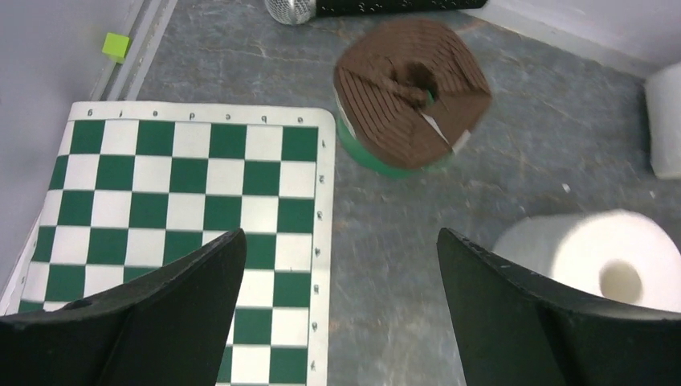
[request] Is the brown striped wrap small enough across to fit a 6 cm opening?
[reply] no
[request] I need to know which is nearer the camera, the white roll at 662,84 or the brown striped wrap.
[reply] brown striped wrap
